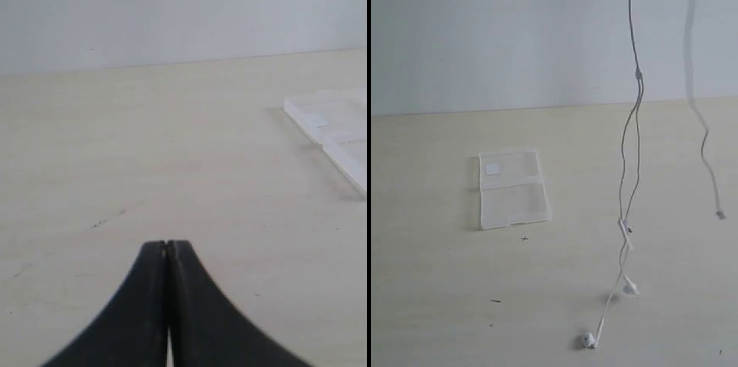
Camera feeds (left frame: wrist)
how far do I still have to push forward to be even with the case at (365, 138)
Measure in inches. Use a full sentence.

To be level with the case at (365, 138), the gripper must still advance 13.8 inches.

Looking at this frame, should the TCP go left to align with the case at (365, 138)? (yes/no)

No.

